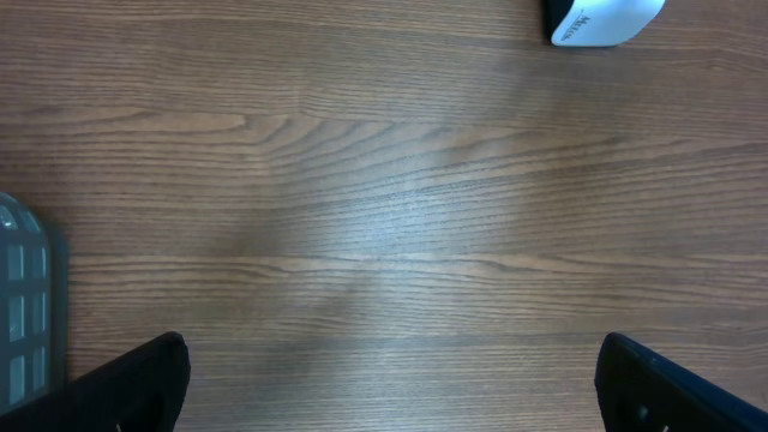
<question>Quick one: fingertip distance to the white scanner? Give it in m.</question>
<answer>0.385 metres</answer>
